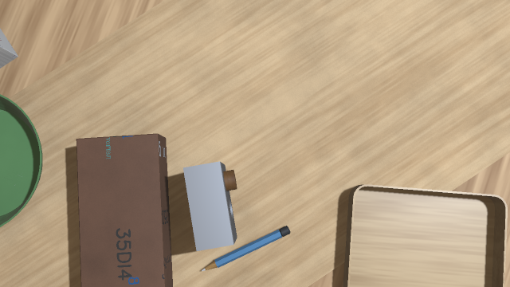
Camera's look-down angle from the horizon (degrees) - 85°
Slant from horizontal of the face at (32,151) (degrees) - 0°
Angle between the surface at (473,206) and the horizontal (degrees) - 0°
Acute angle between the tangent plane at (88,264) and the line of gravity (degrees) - 90°
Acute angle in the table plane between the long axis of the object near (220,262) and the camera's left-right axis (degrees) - 25°
